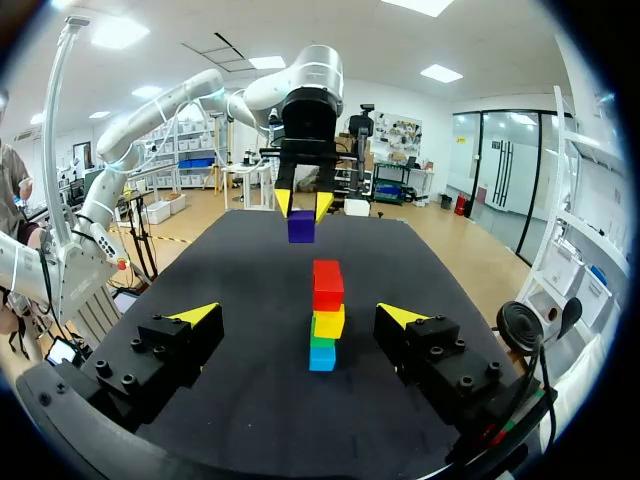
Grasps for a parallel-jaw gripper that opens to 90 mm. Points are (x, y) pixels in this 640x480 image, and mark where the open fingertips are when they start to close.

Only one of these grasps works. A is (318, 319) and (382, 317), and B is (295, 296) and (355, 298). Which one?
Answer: B

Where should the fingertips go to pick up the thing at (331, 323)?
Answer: [[303, 297], [347, 298]]

